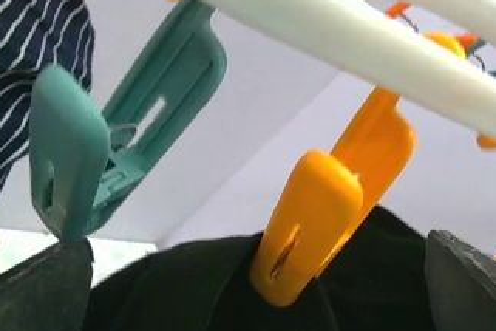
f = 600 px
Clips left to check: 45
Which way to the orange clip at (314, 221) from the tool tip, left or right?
Relative to my fingers, the orange clip at (314, 221) is on my right.

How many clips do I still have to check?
You still have 45 clips to check.

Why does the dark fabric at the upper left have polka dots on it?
It doesn't have polka dots; the dark fabric at the upper left has light stripes.

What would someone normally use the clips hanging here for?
Holding up laundry to dry

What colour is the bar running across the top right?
The bar is white.

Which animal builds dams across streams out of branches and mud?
A beaver

